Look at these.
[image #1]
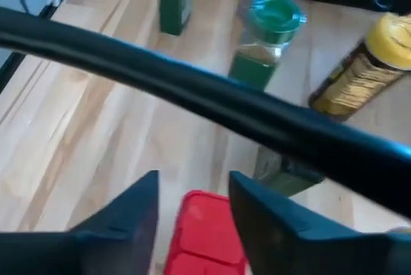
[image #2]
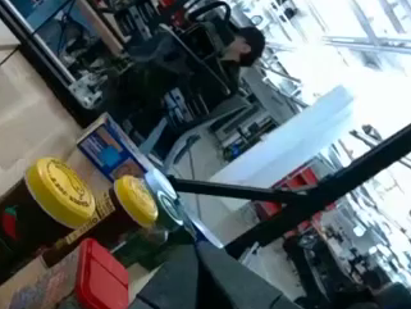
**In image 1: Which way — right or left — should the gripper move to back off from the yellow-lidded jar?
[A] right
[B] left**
[B]

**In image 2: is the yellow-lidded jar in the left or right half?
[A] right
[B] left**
[B]

